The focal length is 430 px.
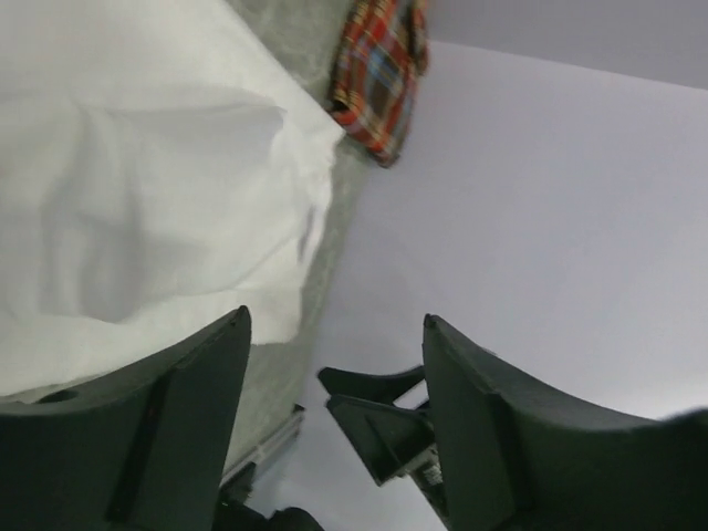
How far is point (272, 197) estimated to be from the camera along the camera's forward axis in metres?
0.43

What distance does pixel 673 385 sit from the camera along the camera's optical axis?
0.66 m

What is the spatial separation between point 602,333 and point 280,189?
562 millimetres

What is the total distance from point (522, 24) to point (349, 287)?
49.7 centimetres

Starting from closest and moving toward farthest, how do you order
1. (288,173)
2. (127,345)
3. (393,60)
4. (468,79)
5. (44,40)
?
(44,40), (127,345), (288,173), (393,60), (468,79)

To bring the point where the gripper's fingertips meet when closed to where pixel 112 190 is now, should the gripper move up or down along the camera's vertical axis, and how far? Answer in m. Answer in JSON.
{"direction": "up", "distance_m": 0.064}

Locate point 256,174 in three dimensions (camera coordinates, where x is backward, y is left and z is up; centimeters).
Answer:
(-39.5, 8.8, 8.6)

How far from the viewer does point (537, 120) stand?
0.70 metres

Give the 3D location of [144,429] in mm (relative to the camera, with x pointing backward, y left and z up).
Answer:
(-78, 38, -29)

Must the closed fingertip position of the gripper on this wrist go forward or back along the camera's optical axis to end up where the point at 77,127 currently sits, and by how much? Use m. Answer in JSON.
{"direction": "forward", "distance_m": 0.074}

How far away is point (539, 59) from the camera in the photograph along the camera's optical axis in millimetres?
699

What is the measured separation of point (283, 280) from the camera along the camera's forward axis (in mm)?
475

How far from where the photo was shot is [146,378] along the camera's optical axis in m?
0.09

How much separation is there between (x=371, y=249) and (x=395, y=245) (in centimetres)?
4.5

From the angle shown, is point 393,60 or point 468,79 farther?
point 468,79

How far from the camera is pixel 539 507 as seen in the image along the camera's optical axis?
64 millimetres

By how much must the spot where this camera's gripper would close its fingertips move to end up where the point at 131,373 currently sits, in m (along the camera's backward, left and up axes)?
(0.060, 0.040, -0.004)

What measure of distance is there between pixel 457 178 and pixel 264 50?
18.42 inches

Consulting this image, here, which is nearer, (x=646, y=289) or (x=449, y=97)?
(x=646, y=289)

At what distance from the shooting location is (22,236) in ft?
0.70

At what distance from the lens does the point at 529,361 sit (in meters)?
0.71

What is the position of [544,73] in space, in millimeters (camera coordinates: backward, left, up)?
(-698, -313, 317)

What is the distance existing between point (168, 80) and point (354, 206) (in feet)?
1.54

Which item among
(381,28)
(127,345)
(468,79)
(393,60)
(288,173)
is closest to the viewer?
(127,345)

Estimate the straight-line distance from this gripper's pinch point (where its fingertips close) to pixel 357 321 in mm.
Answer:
653

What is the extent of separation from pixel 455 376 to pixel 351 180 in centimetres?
59.1

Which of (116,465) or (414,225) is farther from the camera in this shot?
(414,225)
